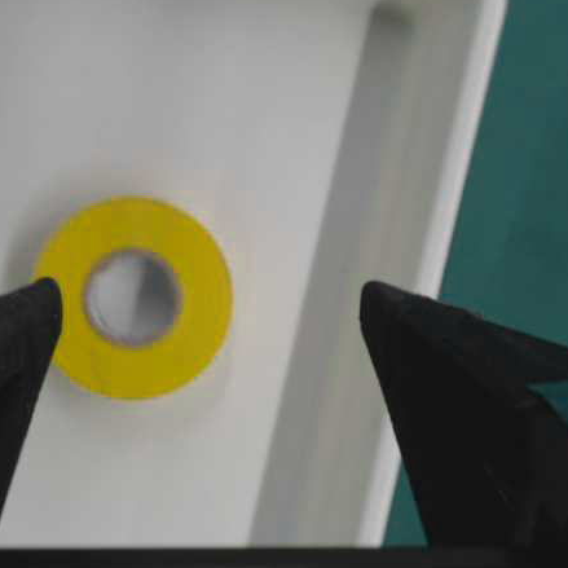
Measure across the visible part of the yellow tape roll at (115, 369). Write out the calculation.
Real size ≈ 7.4 cm
Opposite edges: (115, 200), (159, 395)
Size in the image = √((159 - 115)² + (395 - 200)²) = 200 px
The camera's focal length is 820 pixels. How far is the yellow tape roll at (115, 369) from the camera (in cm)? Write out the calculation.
Depth = focal length · real size / size in the image = 820 · 7.4 / 200 = 30.3 cm
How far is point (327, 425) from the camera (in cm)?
31.7
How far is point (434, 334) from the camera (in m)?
0.127
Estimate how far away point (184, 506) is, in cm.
32.3
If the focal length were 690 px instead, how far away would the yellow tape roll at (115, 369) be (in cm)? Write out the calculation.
Depth = focal length · real size / size in the image = 690 · 7.4 / 200 = 25.5 cm
